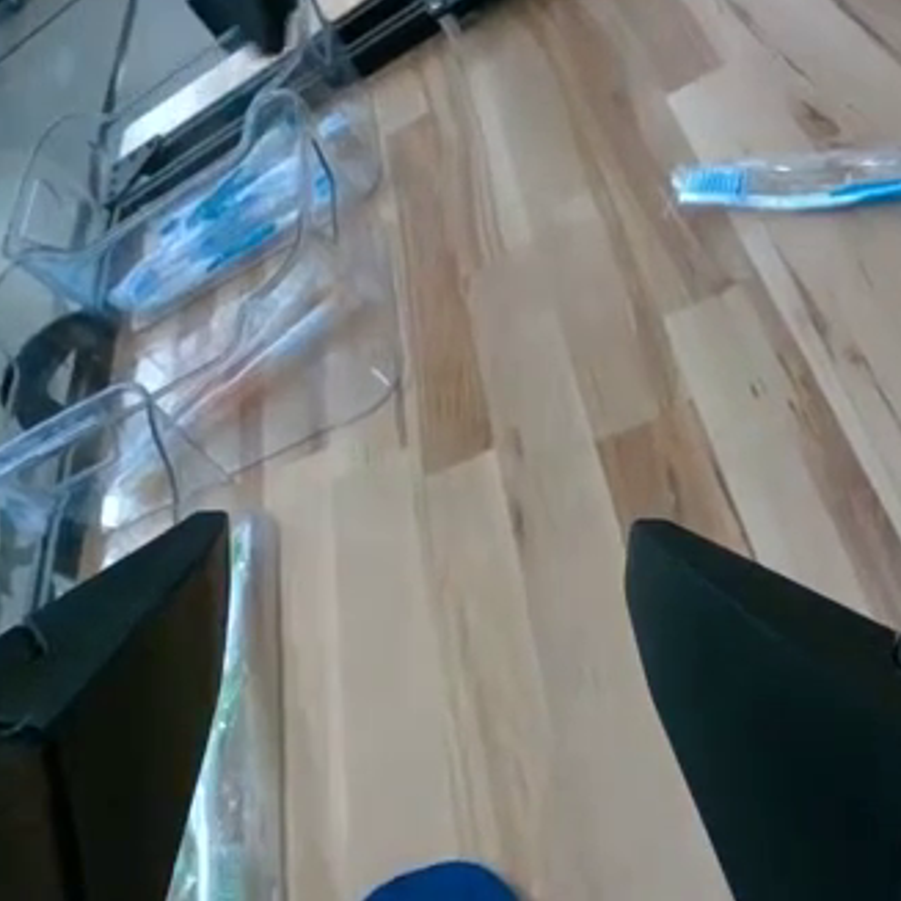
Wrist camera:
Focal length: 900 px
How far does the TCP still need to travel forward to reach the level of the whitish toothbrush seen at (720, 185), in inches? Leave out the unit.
13.1
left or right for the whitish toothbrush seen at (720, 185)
right
